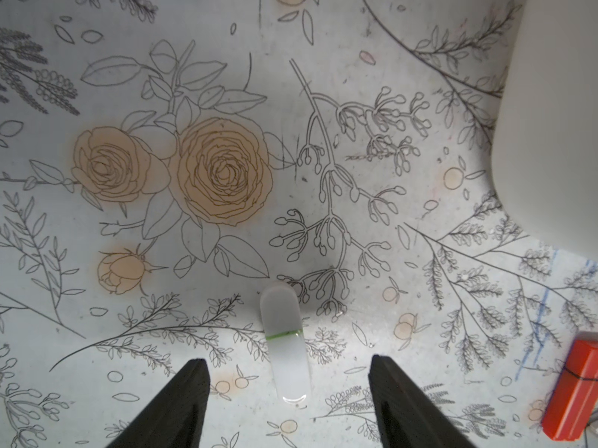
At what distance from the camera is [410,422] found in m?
0.07

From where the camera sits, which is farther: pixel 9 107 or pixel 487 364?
pixel 487 364

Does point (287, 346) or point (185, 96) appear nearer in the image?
point (185, 96)

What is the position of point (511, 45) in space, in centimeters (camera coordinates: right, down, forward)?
(8.1, -6.4, 10.2)

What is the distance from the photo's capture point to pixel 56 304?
0.10 m

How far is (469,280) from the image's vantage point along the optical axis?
0.12 metres

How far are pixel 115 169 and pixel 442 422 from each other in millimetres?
125

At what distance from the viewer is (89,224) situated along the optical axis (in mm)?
91

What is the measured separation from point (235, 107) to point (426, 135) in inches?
2.99

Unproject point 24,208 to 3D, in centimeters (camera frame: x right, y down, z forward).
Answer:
(-10.2, -0.6, 8.6)

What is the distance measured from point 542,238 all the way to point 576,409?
0.358 ft

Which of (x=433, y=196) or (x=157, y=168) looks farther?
(x=433, y=196)

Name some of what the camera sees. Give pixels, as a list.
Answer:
- green band (283, 334)

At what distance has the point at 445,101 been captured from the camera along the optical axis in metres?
0.10

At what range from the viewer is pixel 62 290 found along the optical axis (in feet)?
0.31

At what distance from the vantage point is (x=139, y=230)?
95 millimetres

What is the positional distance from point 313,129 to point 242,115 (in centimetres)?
2.7

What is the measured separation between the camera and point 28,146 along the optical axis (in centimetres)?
8.2
